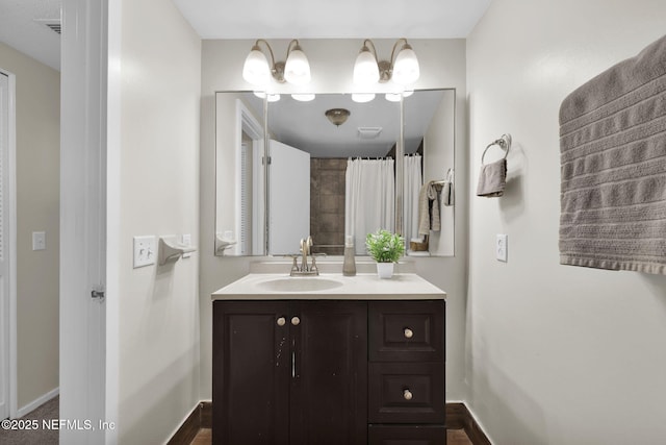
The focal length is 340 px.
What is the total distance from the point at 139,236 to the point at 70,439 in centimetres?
73

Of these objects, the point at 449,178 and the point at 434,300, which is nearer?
the point at 434,300

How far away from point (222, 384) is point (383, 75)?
5.86 feet

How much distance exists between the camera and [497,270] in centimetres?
158

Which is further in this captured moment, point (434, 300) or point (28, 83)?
point (28, 83)

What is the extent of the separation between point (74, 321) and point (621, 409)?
167 cm

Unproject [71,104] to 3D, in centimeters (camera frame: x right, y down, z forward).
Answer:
(-90, -41, 117)

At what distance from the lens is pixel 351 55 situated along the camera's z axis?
6.50 feet

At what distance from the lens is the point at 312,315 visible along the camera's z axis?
4.67ft

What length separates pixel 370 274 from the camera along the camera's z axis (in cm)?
196

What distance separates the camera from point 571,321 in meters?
1.07

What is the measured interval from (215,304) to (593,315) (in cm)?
133

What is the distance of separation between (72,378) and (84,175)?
27.6 inches

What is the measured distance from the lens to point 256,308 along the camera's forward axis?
1.43m

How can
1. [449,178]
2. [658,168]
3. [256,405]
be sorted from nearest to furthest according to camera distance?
[658,168]
[256,405]
[449,178]

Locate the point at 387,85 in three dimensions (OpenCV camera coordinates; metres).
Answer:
(0.32, -0.80, 1.98)

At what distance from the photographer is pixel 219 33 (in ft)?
6.31

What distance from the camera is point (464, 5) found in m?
1.68

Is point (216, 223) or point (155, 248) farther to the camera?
point (216, 223)

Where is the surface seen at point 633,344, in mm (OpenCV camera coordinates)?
(753, 305, 847)

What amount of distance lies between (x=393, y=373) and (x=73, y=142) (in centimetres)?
148

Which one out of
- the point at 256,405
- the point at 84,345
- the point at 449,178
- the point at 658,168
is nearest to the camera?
the point at 658,168

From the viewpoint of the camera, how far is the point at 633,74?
0.73m
